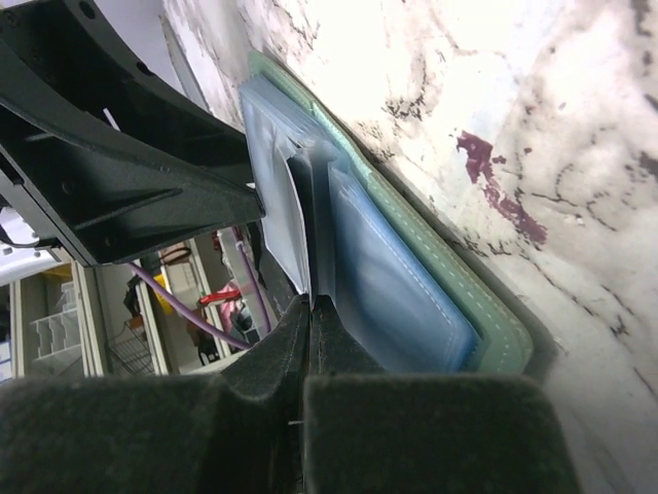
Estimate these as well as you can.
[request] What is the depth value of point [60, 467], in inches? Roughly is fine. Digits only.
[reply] 1
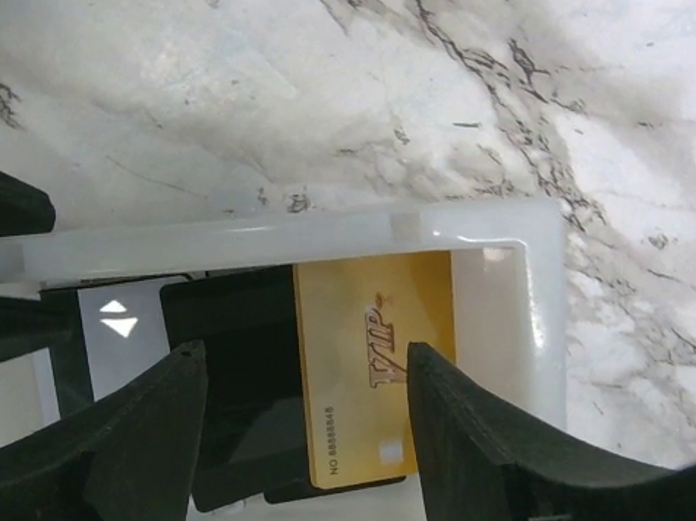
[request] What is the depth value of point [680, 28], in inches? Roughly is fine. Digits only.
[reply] 8
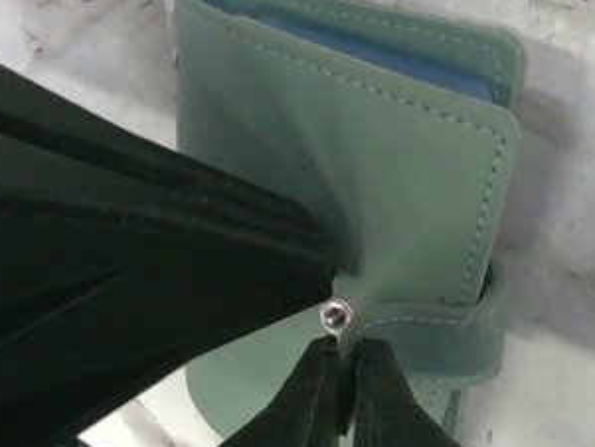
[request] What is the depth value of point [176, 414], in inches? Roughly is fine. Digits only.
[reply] 10
